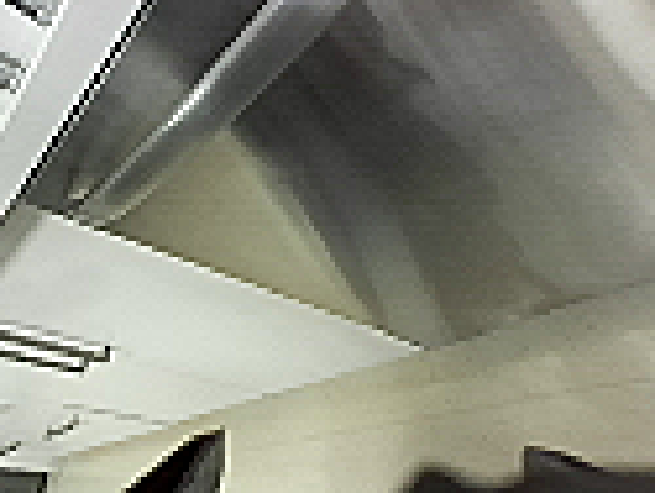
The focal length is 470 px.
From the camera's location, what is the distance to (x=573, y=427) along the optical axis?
78.2 centimetres

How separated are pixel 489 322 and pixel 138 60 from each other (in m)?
0.670

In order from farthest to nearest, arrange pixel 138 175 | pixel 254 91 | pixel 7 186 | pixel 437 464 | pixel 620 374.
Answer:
pixel 437 464
pixel 620 374
pixel 7 186
pixel 138 175
pixel 254 91

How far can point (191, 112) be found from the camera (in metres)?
0.290

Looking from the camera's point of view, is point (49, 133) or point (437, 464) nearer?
point (49, 133)

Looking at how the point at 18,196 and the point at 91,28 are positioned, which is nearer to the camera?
the point at 91,28

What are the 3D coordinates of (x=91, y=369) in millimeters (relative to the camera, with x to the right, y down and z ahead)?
(-515, 270, 1006)

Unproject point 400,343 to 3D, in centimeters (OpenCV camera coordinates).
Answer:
(13.6, 18.2, 89.6)

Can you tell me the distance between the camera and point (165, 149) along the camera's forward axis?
1.045ft

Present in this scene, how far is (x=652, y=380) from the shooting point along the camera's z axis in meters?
0.736

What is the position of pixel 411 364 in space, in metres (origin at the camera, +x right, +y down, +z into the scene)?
(0.179, 0.254, 1.031)

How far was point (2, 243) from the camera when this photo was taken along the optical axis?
57.0cm

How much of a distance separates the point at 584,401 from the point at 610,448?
7.3cm

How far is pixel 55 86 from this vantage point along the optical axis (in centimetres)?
33.7

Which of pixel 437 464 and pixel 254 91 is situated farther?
pixel 437 464

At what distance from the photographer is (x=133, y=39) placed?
1.018 ft

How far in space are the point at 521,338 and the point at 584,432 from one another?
0.178 m

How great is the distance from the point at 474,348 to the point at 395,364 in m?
0.191

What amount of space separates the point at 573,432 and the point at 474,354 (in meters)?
0.210

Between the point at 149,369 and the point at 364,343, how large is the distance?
48.0 centimetres

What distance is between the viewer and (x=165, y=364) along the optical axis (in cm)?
98.1

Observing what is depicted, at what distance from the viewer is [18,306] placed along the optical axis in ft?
2.401

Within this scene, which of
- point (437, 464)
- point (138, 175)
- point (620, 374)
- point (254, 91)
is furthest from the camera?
point (437, 464)
